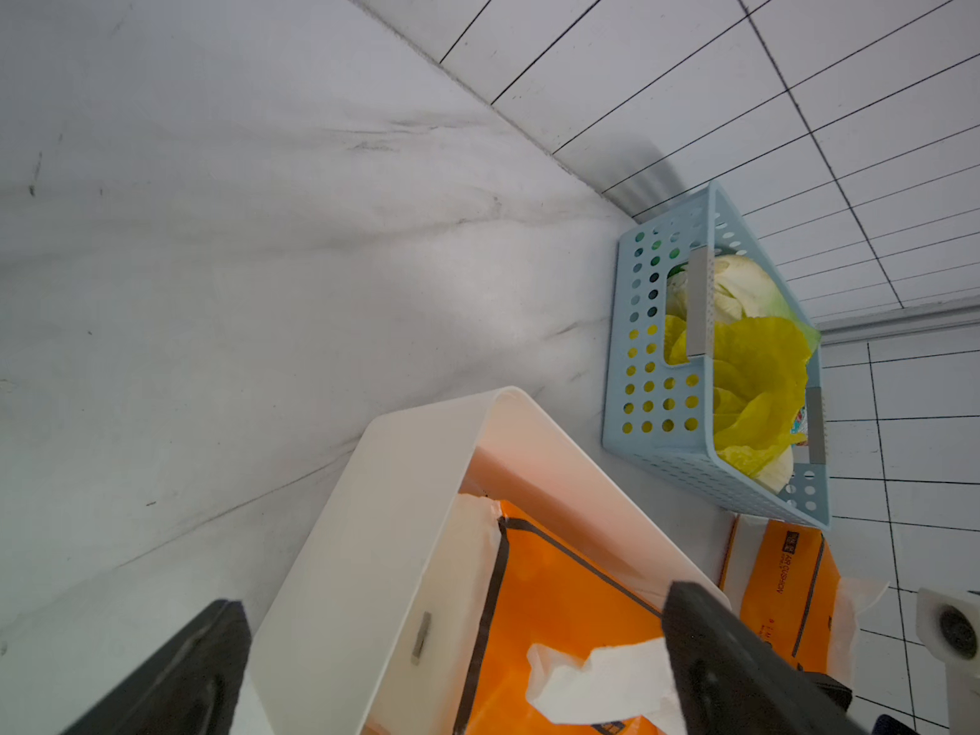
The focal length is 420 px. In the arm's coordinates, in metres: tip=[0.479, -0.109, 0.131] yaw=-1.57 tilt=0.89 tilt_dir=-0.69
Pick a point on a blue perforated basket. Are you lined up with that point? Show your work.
Blue perforated basket: at (654, 402)
Where the gripper would land if lowered vertically: (270, 539)
Gap right in the picture ≈ 0.255 m
Gap up in the picture ≈ 0.069 m
Picture right, in the arm's axes = (cos(yaw), sin(yaw)) = (cos(-1.57), sin(-1.57)) = (0.001, -1.000)
Picture up, in the arm's axes = (-sin(yaw), cos(yaw)) = (1.000, 0.001)
Move = gap right × picture right + gap up × picture up = 0.255 × (0.001, -1.000) + 0.069 × (1.000, 0.001) = (0.069, -0.255) m
New position = tip + move = (0.479, -0.109) + (0.069, -0.255) = (0.548, -0.364) m
Length of the move = √(0.069² + (-0.255)²) = 0.264 m
Lined up (within 0.02 m)? 0.264 ≥ 0.02, so no
